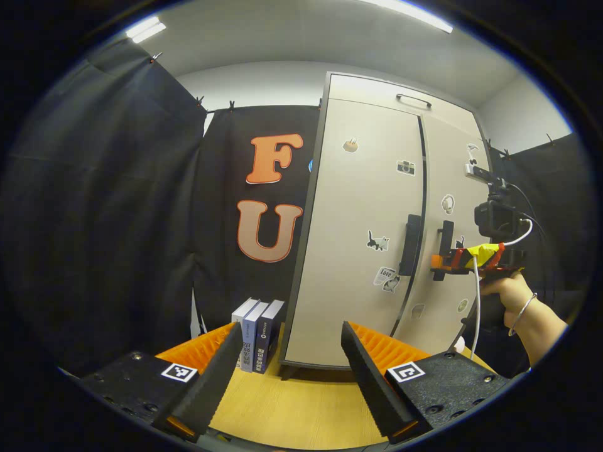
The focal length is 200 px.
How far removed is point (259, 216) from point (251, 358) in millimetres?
716

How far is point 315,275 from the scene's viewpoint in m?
0.420

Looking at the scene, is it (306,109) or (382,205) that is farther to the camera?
(306,109)

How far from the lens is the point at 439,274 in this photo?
0.350 metres

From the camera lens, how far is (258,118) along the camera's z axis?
39.31 inches

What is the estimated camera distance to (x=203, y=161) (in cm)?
99.6

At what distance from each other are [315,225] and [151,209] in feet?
2.482

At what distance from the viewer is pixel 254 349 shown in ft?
1.550

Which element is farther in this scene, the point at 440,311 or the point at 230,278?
the point at 230,278

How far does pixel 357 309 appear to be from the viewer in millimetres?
411

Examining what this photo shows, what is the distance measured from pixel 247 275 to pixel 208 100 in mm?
1299

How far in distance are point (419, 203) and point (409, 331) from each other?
14.30 inches

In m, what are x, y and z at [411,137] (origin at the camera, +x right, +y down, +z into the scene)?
(0.285, -0.259, 0.413)

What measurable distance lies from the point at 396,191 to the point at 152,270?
101.3 centimetres

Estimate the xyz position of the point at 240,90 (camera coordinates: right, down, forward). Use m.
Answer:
(-0.395, -1.041, 1.018)

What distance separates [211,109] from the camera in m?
1.014

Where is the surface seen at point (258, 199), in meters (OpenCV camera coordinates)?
(-0.213, -0.151, 0.973)

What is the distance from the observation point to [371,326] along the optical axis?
1.335ft

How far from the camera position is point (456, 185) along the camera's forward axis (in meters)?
0.391

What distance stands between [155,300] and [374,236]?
0.997m

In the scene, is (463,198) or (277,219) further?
(277,219)
